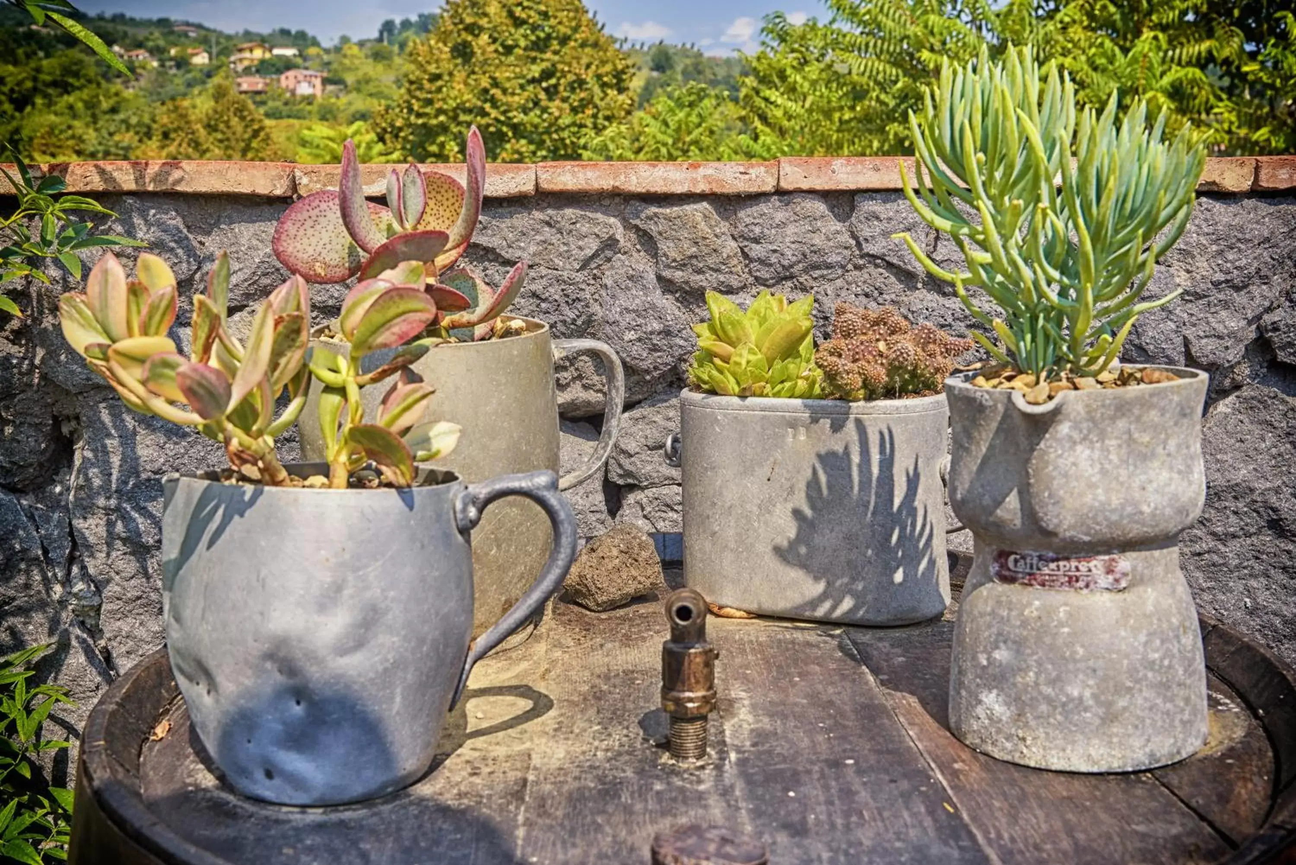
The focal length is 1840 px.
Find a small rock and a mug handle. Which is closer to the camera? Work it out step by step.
Small rock: pixel (614, 570), depth ≈ 89.3 cm
Mug handle: pixel (551, 570), depth ≈ 69.7 cm
Depths: 69.7 < 89.3
Closer to the camera: mug handle
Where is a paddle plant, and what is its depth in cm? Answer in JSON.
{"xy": [265, 366], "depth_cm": 63.7}
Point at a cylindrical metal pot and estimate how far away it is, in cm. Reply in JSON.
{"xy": [333, 624], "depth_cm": 65.0}
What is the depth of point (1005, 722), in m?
0.704
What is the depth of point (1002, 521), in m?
0.696
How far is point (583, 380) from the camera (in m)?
1.082
